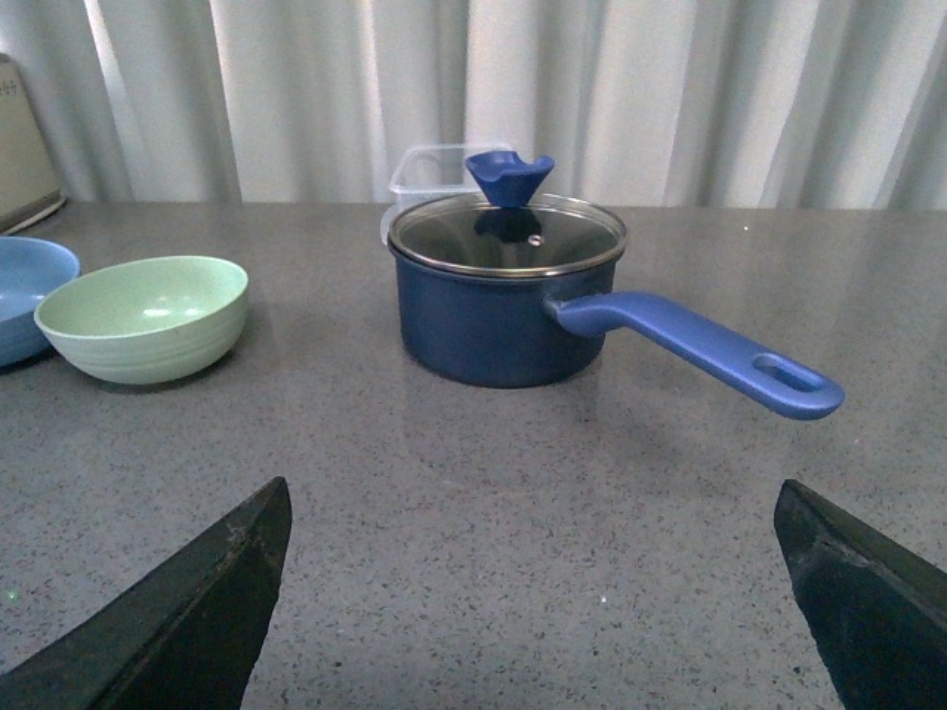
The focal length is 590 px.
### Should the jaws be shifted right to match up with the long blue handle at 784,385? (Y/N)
Y.

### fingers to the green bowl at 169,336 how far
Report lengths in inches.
13.2 inches.

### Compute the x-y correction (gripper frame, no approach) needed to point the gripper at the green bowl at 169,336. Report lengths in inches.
Left 7.9 inches, down 4.0 inches.

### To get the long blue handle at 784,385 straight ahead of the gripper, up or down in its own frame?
Down.

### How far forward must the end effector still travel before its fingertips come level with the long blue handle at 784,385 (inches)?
5.1 inches.

